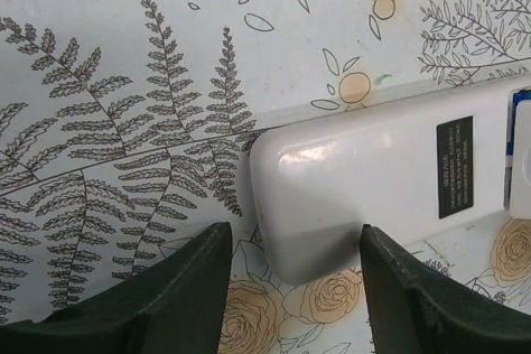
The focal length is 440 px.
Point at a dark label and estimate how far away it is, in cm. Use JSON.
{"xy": [456, 173], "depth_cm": 16.3}
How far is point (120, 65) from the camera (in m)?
0.124
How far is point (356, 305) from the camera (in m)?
0.185
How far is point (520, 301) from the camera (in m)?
0.231
